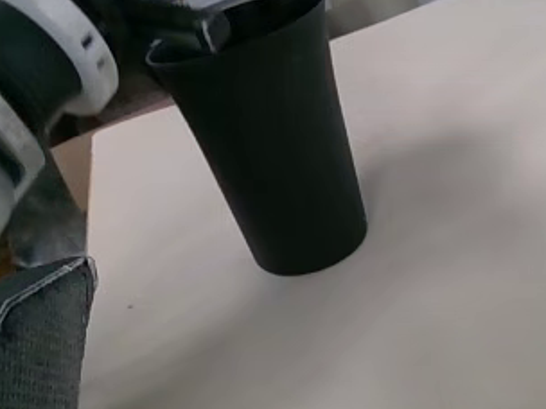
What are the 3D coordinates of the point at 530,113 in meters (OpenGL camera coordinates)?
(0.140, 0.049, -0.388)

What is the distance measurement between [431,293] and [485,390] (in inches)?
2.50

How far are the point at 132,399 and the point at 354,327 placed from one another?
97 mm

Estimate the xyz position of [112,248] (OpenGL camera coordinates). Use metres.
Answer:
(-0.095, -0.026, -0.419)

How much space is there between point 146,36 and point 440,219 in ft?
0.508

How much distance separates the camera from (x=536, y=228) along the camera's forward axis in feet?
0.975

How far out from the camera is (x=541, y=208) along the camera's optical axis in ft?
1.009

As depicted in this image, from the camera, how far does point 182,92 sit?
27.2 centimetres

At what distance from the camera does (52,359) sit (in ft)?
0.264

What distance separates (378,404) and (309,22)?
140 millimetres

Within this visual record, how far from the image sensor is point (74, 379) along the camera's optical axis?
8.7 cm

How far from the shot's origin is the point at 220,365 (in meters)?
0.291

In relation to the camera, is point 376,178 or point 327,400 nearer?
point 327,400

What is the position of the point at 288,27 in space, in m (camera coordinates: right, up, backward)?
(0.006, 0.063, -0.257)

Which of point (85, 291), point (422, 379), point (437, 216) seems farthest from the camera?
point (437, 216)

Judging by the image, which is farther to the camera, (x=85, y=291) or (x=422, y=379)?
(x=422, y=379)

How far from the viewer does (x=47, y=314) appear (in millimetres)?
80

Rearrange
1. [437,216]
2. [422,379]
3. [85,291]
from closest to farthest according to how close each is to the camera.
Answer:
[85,291]
[422,379]
[437,216]

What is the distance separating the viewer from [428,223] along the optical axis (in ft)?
1.077

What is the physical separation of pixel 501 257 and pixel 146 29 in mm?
166

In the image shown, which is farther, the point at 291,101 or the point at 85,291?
the point at 291,101

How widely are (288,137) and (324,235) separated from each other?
0.173ft

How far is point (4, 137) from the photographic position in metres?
0.212
